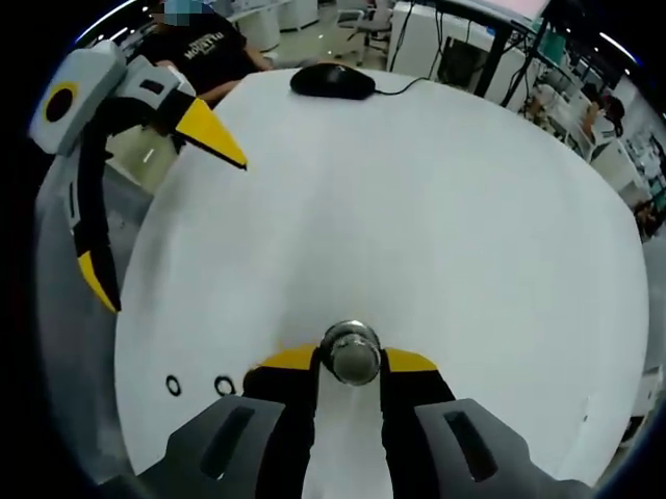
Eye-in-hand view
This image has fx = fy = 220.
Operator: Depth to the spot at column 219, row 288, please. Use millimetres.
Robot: About 147 millimetres from the camera.
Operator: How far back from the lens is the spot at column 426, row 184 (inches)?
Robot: Roughly 6.8 inches.
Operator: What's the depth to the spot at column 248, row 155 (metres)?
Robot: 0.190 metres.
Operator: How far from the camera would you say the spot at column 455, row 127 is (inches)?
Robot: Maybe 8.0 inches.
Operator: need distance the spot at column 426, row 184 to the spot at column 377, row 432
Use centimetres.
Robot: Roughly 19.8 centimetres.
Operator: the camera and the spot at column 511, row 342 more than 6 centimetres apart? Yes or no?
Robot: yes
